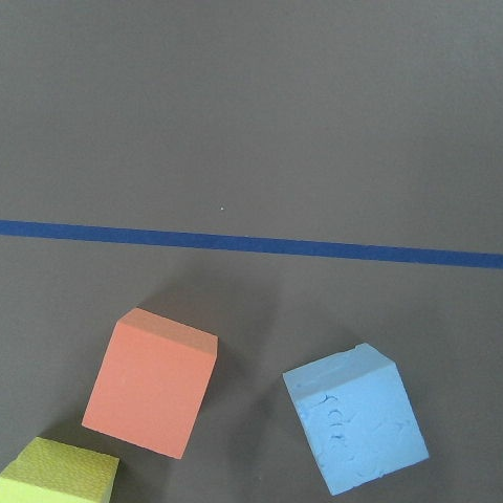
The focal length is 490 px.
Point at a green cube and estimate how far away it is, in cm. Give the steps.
Position in the image: (51, 472)
Opposite edges: (4, 470), (115, 470)
Size in pixels = 115 - 4 = 111 px
Real size ~ 6.7 cm
Distance = focal length * real size / size in pixels = 490 * 6.7 / 111 = 29.6 cm
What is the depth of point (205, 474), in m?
0.336
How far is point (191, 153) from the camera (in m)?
0.329
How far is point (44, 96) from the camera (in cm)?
32.6
